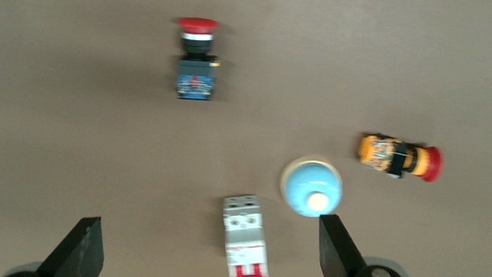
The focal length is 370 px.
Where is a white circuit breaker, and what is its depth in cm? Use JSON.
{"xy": [246, 247], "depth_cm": 36.2}
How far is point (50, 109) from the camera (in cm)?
39.4
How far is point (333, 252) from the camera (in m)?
0.126
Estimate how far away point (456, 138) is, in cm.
40.7
